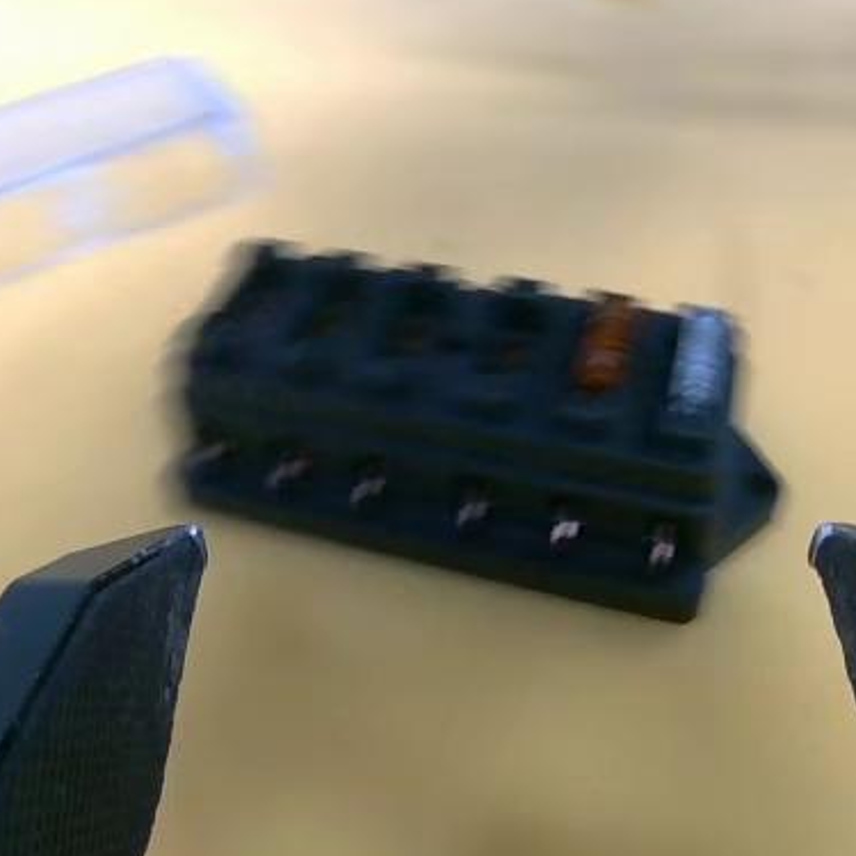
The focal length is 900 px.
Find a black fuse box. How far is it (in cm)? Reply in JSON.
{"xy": [517, 432], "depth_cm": 13.9}
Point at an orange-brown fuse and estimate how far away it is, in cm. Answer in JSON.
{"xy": [601, 364], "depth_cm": 14.4}
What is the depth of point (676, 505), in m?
0.135
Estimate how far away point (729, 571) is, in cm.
15.5
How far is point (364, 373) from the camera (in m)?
0.147
